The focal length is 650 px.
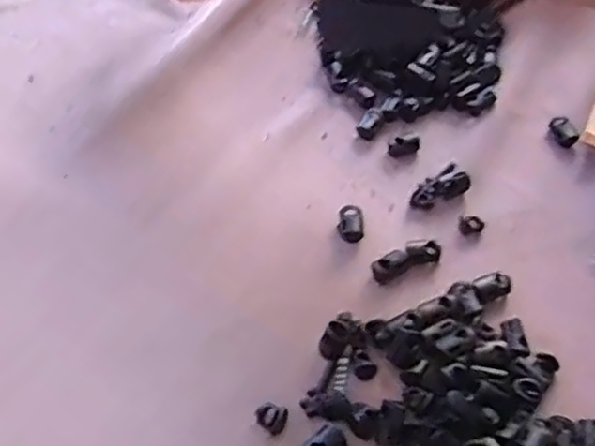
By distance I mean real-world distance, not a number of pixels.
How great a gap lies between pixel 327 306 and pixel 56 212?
16.2cm

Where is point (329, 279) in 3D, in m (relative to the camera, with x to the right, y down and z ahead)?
(0.018, 0.031, 0.350)

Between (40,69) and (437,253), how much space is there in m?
0.299

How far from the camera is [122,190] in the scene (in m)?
0.372

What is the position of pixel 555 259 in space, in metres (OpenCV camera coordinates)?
(0.142, 0.020, 0.352)

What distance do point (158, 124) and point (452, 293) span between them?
20.6cm

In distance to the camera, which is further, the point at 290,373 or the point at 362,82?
the point at 362,82

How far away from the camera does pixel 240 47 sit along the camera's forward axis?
0.455 meters

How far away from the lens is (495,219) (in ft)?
1.213

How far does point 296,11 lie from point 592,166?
0.240 metres

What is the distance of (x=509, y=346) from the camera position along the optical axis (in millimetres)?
314

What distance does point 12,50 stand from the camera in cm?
46.5

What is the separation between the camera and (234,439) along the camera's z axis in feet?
0.996

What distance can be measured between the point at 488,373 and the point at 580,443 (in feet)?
0.160

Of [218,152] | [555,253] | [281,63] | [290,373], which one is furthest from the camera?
[281,63]

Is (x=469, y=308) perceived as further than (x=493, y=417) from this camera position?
Yes

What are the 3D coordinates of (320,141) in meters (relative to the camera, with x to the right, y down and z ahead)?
(0.015, -0.052, 0.410)

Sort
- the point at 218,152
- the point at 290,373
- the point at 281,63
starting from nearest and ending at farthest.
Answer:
1. the point at 290,373
2. the point at 218,152
3. the point at 281,63

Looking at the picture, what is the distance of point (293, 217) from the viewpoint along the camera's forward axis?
14.69 inches

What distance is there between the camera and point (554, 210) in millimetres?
372

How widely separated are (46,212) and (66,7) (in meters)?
0.204

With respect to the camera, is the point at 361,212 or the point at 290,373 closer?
the point at 290,373

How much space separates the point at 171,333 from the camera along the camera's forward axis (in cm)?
33.0
